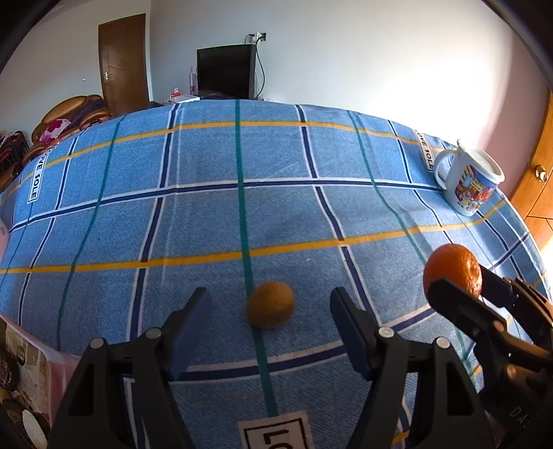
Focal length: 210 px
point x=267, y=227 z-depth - 0.168 m
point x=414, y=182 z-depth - 0.245 m
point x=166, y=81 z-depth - 2.215 m
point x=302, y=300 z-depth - 0.131 m
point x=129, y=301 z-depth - 0.114 m
